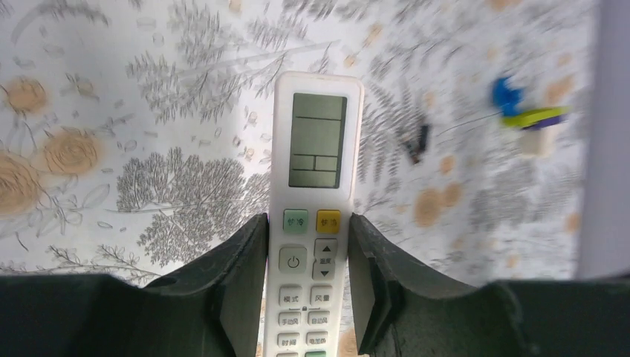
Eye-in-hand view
Of the remote control @ x=317, y=149 and pixel x=70, y=139, the one with the larger depth is pixel x=70, y=139.
Between pixel x=522, y=289 and pixel x=417, y=276, the more distant from the lens is pixel x=417, y=276.
Seen from the camera, pixel x=166, y=246 lies at a depth of 9.4 in.
